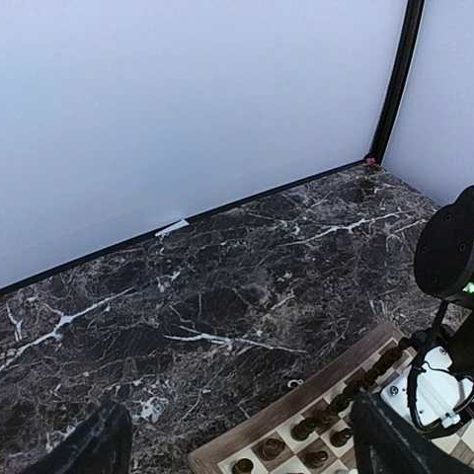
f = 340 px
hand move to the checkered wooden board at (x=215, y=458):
left 2.0 cm, down 19.8 cm, forward 9.4 cm
